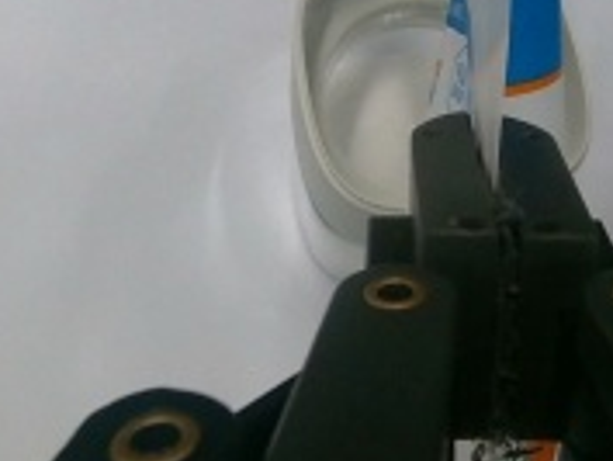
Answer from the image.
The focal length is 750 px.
What distance is the open tub at (382,112) from the camera at? Measure in cm. Answer in a sentence. Answer: The open tub at (382,112) sits about 23.7 centimeters away.
How much depth separates pixel (389,32) from pixel (192,53)? Measure in cm. Answer in a sentence. Answer: It's 8.2 centimeters farther away.
What's the 3D distance pixel (341,57) to the open tub at (382,112)? Measure in cm. Tell me briefly. Answer: Close to 3.2 centimeters.
Farther one, pixel (341,57) or pixel (25,39)? Answer in a sentence. Answer: Pixel (25,39) is further.
What's the 3D distance pixel (22,341) to pixel (192,53)? Measure in cm. Answer in a sentence. Answer: It comes to 12.1 centimeters.
